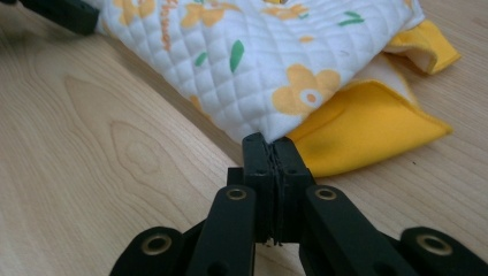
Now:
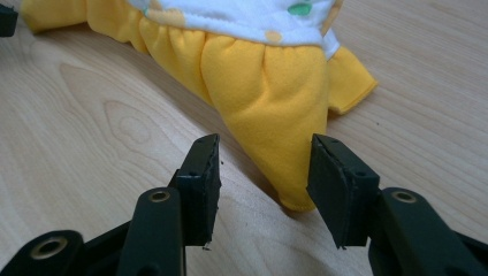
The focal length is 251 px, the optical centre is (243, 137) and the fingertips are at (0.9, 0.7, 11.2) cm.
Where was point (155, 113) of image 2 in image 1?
[166, 138]
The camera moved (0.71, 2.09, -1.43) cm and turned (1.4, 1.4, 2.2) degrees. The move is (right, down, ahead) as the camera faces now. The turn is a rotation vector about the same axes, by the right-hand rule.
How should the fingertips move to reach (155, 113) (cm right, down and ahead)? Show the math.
Match in image 1: (166, 138)
Lens distortion: small
Without the rotation = (166, 138) rotated by (-1.4, -1.4, -2.2) degrees = (159, 147)
Shift in y = 147 - 113 = 34 px
Pixels from centre = 147 - 137 = 10 px
Depth = (focal length × move down - pixels from centre × move ahead) / shift = (251 × 2.09 - 10 × (-1.43)) / 34 = (524.59 - (-14.3)) / 34 = 538.89 / 34 = 15.8 cm
Right of the camera = (x - centre x) × depth / focal length = (155 - 243) × 15.8 / 251 = -5.5 cm
Down from the camera = (y - centre y) × depth / focal length = (113 - 137) × 15.8 / 251 = -1.5 cm
From the fingertips = (right, down, depth) - fingertips = (-5.5, -1.5, 15.8) - (0.9, 0.7, 11.2) = (-6.4, -2.2, 4.6) cm
Would the fingertips close on that exact spot? no
